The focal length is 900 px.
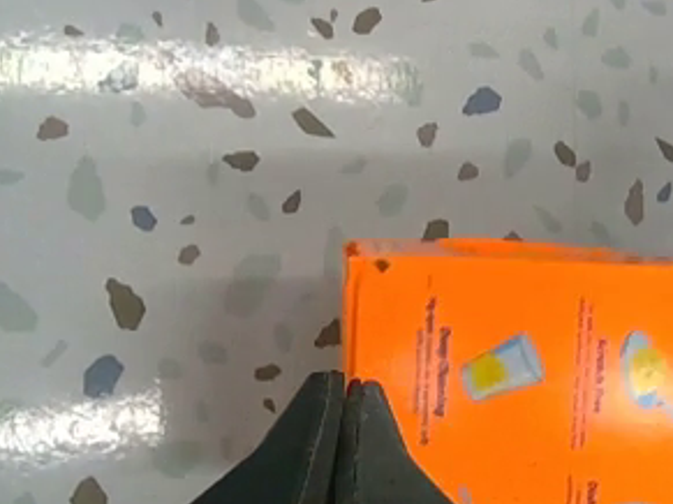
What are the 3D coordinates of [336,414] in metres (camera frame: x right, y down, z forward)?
(0.000, 0.022, 0.125)

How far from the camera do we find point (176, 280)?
1.074 feet

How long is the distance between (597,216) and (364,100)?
0.411 ft

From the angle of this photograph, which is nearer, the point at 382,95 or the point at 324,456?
the point at 324,456

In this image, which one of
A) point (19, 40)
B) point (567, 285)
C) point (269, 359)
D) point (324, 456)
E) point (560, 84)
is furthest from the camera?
point (560, 84)

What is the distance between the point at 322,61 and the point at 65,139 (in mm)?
100

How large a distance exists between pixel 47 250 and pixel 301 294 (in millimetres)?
93

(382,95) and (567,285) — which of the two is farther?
(382,95)

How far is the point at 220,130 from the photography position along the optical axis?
331 mm

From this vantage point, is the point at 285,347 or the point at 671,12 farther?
the point at 671,12

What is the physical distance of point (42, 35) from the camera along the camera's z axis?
0.31 metres

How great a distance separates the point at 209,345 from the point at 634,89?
22.7 cm

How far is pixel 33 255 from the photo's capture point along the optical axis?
0.31m

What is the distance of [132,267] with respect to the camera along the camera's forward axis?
321mm

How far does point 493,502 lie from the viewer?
0.24 meters

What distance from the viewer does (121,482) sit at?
32.2cm

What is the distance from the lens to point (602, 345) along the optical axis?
0.24 m

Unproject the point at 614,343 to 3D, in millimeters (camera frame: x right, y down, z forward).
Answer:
(76, 25, 241)

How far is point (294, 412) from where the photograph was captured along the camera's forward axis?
0.12 meters

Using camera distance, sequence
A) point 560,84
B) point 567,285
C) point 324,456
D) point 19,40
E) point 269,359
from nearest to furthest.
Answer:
point 324,456
point 567,285
point 19,40
point 269,359
point 560,84

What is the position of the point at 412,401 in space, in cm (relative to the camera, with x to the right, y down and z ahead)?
(2.1, 4.0, 24.0)

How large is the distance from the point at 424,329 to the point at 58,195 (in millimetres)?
142
